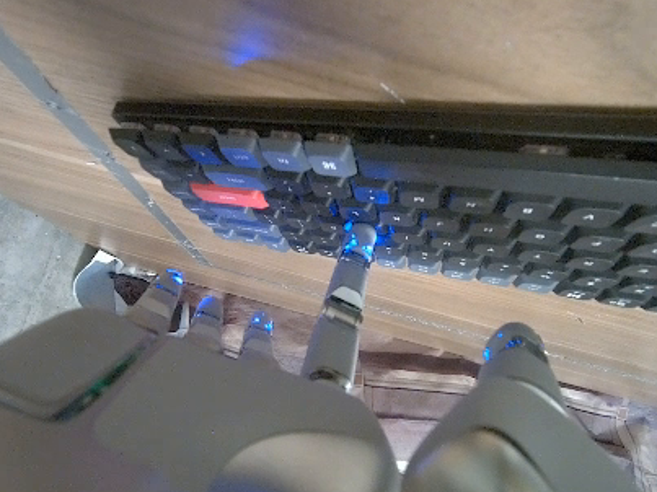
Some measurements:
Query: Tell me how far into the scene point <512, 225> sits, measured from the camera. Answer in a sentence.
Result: The depth of point <512, 225> is 150 mm.
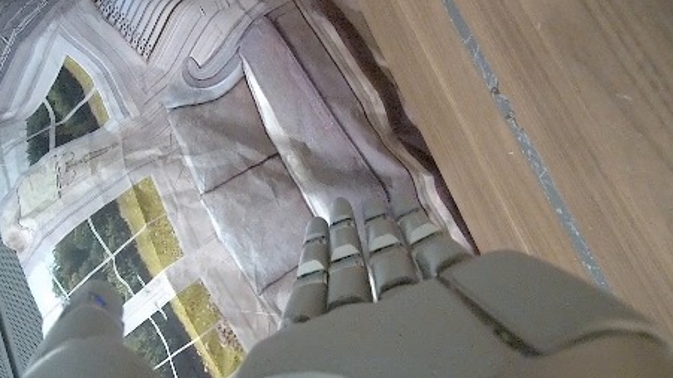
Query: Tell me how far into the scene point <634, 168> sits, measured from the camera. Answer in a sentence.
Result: The depth of point <634, 168> is 191 mm.
